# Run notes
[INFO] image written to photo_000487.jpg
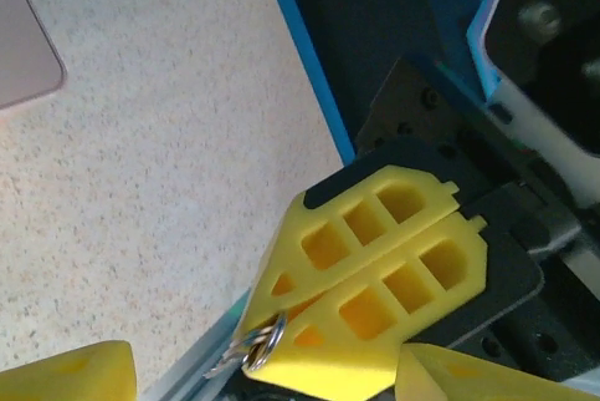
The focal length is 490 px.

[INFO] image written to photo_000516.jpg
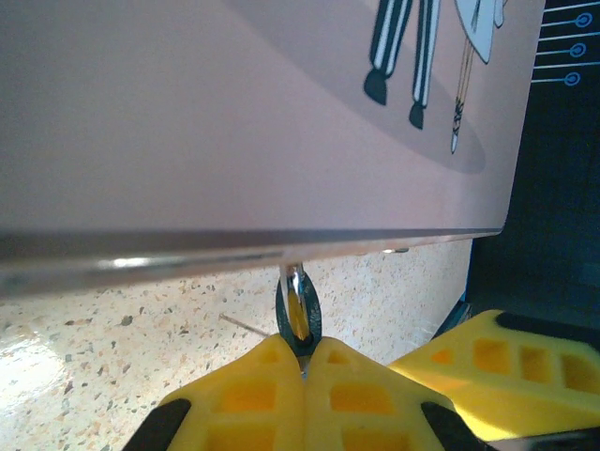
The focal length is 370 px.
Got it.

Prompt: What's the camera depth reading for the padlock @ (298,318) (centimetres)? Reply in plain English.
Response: The padlock @ (298,318) sits about 9.5 cm away.

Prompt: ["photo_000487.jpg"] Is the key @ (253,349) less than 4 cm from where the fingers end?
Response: yep

